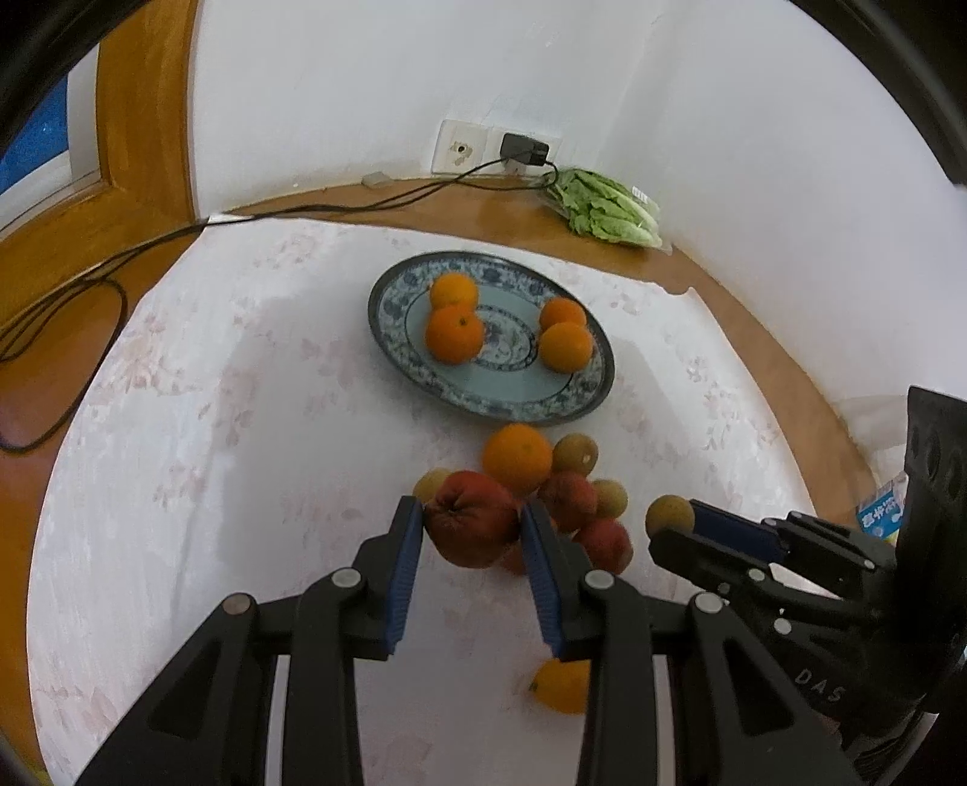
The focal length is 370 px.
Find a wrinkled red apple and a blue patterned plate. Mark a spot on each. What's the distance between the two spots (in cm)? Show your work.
Wrinkled red apple: at (471, 522), depth ~ 10.8 cm
Blue patterned plate: at (505, 383), depth ~ 23.2 cm
Offset across the image ~ 5.6 cm
Depth offset = 23.2 - 10.8 = 12.4 cm
Straight-line distance = sqrt(offset across the image**2 + depth offset**2) = sqrt(5.6**2 + 12.4**2) = 13.6 cm
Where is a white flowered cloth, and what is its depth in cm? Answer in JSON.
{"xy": [246, 435], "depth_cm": 16.9}
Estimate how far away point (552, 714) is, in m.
0.125
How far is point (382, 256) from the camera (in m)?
0.299
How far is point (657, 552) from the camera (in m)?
0.132
